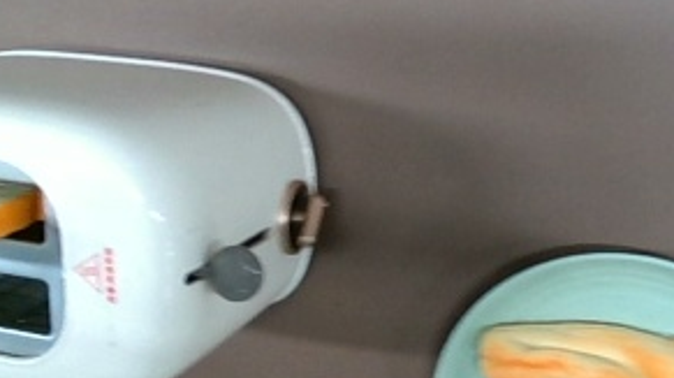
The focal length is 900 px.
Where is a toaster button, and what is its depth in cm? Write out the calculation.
Position in the image: (232, 274)
Opposite edges: (188, 273), (262, 273)
Size in the image = 262 − 188 = 74 px
Real size ≈ 3.1 cm
Distance = focal length × real size / size in the image = 900 × 3.1 / 74 = 37.7 cm
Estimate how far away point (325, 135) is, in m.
0.496
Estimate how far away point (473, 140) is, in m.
0.475
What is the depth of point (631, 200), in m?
0.463
